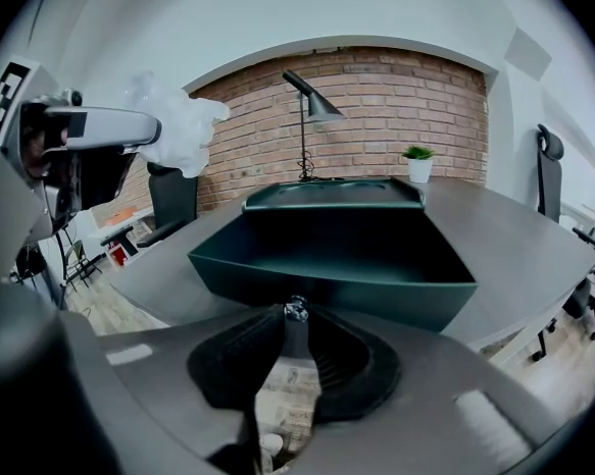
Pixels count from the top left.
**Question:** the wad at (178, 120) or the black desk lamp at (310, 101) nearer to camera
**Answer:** the wad

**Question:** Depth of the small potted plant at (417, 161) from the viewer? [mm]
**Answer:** approx. 501 millimeters

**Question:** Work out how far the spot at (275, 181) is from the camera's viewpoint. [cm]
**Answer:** approx. 86.4 centimeters

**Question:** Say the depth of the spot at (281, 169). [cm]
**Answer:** approx. 82.3 centimeters

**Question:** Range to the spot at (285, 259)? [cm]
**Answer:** approx. 23.3 centimeters

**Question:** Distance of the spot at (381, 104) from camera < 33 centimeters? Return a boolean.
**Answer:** false

